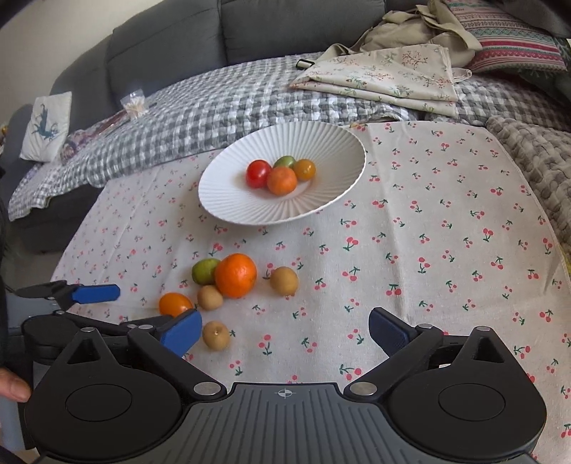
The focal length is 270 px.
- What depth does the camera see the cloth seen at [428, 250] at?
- About 24.0 cm.
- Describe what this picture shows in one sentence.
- A black gripper reaches over a table with a red-and-white patterned cloth, where small round produce lies near a bowl, with a grey sofa behind.
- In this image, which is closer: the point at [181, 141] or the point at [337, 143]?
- Should be the point at [337, 143].
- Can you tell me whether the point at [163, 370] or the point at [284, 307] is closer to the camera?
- The point at [163, 370].
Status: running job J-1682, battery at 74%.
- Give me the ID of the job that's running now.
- Job J-1682
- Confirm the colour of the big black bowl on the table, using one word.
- White
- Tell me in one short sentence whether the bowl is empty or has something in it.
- The bowl has a few round fruits or vegetables in it.
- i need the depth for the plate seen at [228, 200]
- Maybe 32.1 cm.
